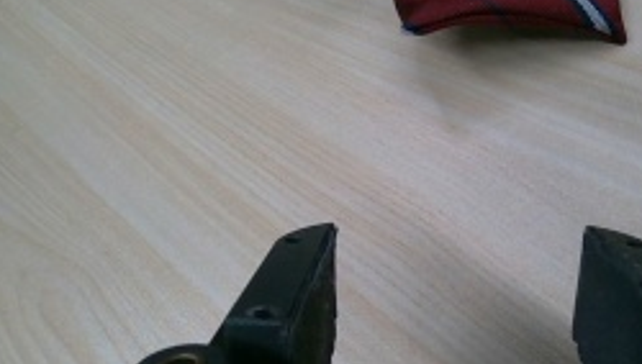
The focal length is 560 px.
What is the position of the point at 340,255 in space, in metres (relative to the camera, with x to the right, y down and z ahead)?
(0.006, 0.020, 0.151)

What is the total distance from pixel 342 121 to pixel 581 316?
98 mm

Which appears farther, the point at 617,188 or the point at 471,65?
the point at 471,65

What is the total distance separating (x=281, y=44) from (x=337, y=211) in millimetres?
69

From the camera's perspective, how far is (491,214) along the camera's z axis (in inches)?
5.39

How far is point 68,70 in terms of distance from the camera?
24.0 centimetres

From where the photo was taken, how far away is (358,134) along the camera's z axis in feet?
0.544

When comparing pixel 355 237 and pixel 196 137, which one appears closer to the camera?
pixel 355 237

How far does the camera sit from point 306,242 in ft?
0.311

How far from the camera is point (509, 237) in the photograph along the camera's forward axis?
0.434 ft

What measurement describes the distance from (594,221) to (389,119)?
0.065 m

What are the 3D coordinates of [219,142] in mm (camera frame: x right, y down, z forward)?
(-32, -12, 188)

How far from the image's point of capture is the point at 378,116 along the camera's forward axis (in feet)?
0.543

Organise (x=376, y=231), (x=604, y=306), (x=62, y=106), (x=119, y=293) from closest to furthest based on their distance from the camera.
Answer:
1. (x=604, y=306)
2. (x=376, y=231)
3. (x=119, y=293)
4. (x=62, y=106)

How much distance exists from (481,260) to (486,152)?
3.0cm

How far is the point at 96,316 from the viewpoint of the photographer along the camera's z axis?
0.177 metres

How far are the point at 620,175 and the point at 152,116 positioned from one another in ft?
0.505

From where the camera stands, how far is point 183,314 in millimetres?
164

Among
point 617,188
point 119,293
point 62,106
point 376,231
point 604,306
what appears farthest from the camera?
point 62,106

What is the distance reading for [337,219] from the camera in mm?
156

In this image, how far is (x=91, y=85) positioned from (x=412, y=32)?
0.139 metres

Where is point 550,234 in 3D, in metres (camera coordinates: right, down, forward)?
(0.056, 0.013, 0.128)
